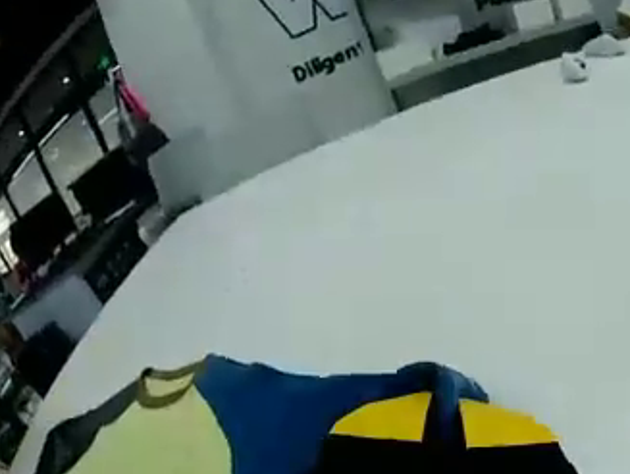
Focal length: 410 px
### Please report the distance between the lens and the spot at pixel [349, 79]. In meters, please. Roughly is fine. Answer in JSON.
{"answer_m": 2.56}

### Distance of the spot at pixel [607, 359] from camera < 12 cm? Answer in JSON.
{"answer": false}

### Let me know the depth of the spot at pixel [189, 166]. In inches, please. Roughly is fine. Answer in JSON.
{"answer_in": 96}

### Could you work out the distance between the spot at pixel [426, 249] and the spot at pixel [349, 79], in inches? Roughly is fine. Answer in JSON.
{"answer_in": 94}

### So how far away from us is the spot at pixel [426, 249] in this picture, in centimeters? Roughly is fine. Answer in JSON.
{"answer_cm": 42}

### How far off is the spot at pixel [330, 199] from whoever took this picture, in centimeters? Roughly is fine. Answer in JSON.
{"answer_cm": 70}

